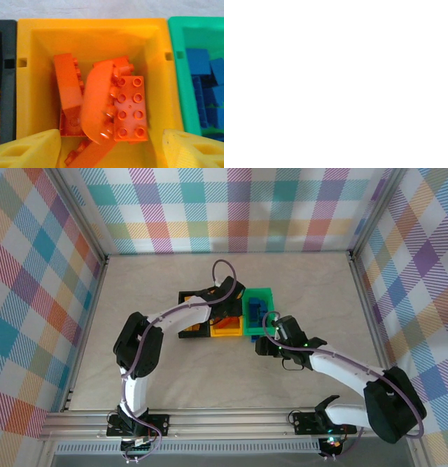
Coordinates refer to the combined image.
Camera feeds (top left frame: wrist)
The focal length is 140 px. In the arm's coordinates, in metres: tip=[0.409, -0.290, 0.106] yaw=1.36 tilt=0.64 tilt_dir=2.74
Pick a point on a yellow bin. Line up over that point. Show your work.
Yellow bin: at (94, 26)
Going straight down, the gripper lands at: (109, 134)
Error right in the picture ≈ -0.012 m
Error up in the picture ≈ 0.084 m
Picture right, in the arm's axes = (cos(yaw), sin(yaw)) = (cos(1.36), sin(1.36)) = (0.209, 0.978)
Picture up, in the arm's axes = (-sin(yaw), cos(yaw)) = (-0.978, 0.209)
Move = error right × picture right + error up × picture up = -0.012 × (0.209, 0.978) + 0.084 × (-0.978, 0.209) = (-0.085, 0.006) m
Target = tip + move = (0.409, -0.290) + (-0.085, 0.006) = (0.324, -0.284) m
Length of the move = √((-0.085)² + 0.006²) = 0.085 m
Lined up to begin with (within 0.02 m)? 0.085 ≥ 0.02, so no
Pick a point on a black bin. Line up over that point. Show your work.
Black bin: at (7, 70)
Going straight down, the gripper lands at: (109, 134)
Error right in the picture ≈ -0.076 m
Error up in the picture ≈ 0.047 m
Picture right, in the arm's axes = (cos(yaw), sin(yaw)) = (cos(1.36), sin(1.36)) = (0.209, 0.978)
Picture up, in the arm's axes = (-sin(yaw), cos(yaw)) = (-0.978, 0.209)
Move = error right × picture right + error up × picture up = -0.076 × (0.209, 0.978) + 0.047 × (-0.978, 0.209) = (-0.062, -0.065) m
Target = tip + move = (0.409, -0.290) + (-0.062, -0.065) = (0.347, -0.355) m
Length of the move = √((-0.062)² + (-0.065)²) = 0.090 m
Lined up to begin with (within 0.02 m)? 0.090 ≥ 0.02, so no
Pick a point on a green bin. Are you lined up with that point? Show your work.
Green bin: at (177, 35)
Going straight down, the gripper lands at: (109, 134)
Error right in the picture ≈ 0.059 m
Error up in the picture ≈ 0.080 m
Picture right, in the arm's axes = (cos(yaw), sin(yaw)) = (cos(1.36), sin(1.36)) = (0.209, 0.978)
Picture up, in the arm's axes = (-sin(yaw), cos(yaw)) = (-0.978, 0.209)
Move = error right × picture right + error up × picture up = 0.059 × (0.209, 0.978) + 0.080 × (-0.978, 0.209) = (-0.066, 0.074) m
Target = tip + move = (0.409, -0.290) + (-0.066, 0.074) = (0.343, -0.216) m
Length of the move = √((-0.066)² + 0.074²) = 0.099 m
Lined up (within 0.02 m)? 0.099 ≥ 0.02, so no
